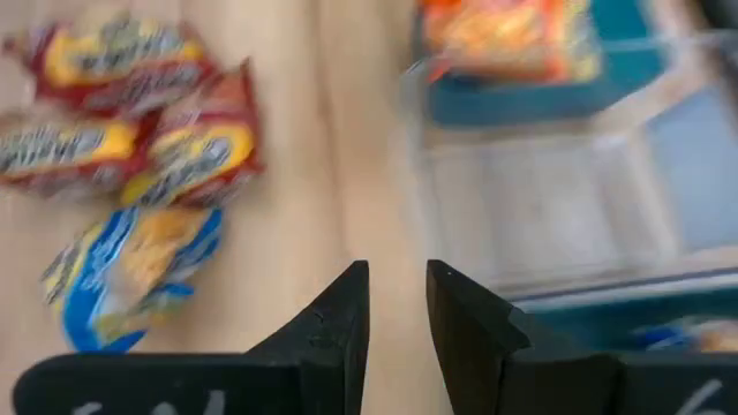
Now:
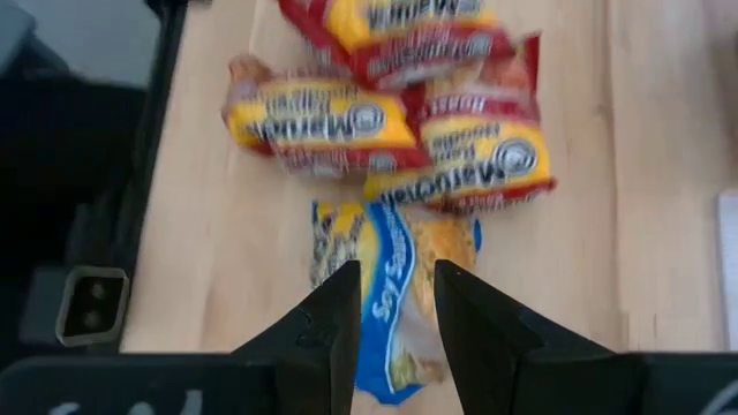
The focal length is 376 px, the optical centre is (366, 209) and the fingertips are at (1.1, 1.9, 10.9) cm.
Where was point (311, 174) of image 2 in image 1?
[71, 199]
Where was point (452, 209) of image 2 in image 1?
[194, 203]
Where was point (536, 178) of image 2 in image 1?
[232, 163]
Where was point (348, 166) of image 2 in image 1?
[88, 183]
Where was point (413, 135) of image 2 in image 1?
[133, 147]
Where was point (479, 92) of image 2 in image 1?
[196, 108]
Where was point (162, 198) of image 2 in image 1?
out of view
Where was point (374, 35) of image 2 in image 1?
[87, 77]
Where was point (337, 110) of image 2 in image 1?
[65, 138]
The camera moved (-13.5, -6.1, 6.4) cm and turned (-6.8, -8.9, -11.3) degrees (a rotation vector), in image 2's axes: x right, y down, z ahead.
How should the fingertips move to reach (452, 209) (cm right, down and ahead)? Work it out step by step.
In image 1: (194, 203)
Lens distortion: small
Without the rotation = (194, 203) rotated by (6.8, 8.9, 11.3) degrees = (267, 133)
Shift in x = 267 − 452 = -185 px
Pixels from centre = 267 − 366 = -99 px
Depth = (focal length × move right − pixels from centre × move ahead) / shift = (376 × (-13.5) − (-99) × 6.4) / (-185) = (-5076 − (-633.6)) / (-185) = -4442.4 / (-185) = 24.0 cm
Right of the camera = (x − centre x) × depth / focal length = (452 − 366) × 24.0 / 376 = 5.5 cm
Down from the camera = (y − centre y) × depth / focal length = (209 − 209) × 24.0 / 376 = 0.0 cm
Offset = (right, down, depth) − fingertips = (5.5, 0.0, 24.0) − (1.1, 1.9, 10.9) = (4.4, -1.9, 13.1) cm
Between the fingers? no
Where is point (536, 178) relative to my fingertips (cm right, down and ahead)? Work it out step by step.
In image 1: (232, 163)
Lens distortion: small
Without the rotation = (232, 163) rotated by (6.8, 8.9, 11.3) degrees = (308, 100)
Shift in x = 308 − 536 = -228 px
Pixels from centre = 308 − 366 = -58 px
Depth = (focal length × move right − pixels from centre × move ahead) / shift = (376 × (-13.5) − (-58) × 6.4) / (-228) = (-5076 − (-371.2)) / (-228) = -4704.8 / (-228) = 20.6 cm
Right of the camera = (x − centre x) × depth / focal length = (536 − 366) × 20.6 / 376 = 9.3 cm
Down from the camera = (y − centre y) × depth / focal length = (178 − 209) × 20.6 / 376 = -1.7 cm
Offset = (right, down, depth) − fingertips = (9.3, -1.7, 20.6) − (1.1, 1.9, 10.9) = (8.2, -3.6, 9.7) cm
Between the fingers? no
